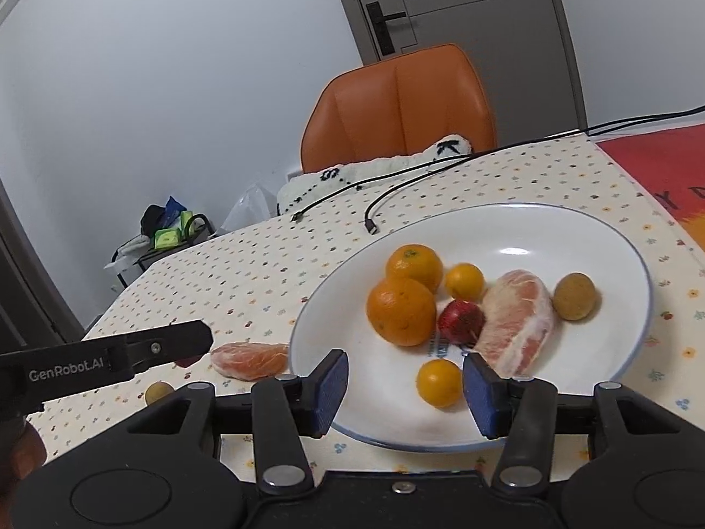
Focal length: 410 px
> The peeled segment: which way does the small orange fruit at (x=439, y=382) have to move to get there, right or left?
left
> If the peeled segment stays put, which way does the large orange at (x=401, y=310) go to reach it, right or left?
left
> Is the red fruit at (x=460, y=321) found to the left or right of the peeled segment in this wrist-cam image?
right
